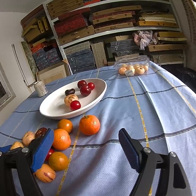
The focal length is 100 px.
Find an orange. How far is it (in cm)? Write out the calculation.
Position in the image: (89, 124)
Edge pixels: (79, 125), (100, 125)
Span in pixels = 100 − 79 = 21 px
True span ≈ 4.5 cm
Depth = focal length × true span ÷ span in pixels = 100 × 4.5 ÷ 21 = 21.4 cm
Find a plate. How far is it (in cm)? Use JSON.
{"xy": [52, 107], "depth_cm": 36.8}
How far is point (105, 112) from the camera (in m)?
0.26
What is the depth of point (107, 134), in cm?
20.3
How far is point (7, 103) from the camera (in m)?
1.08
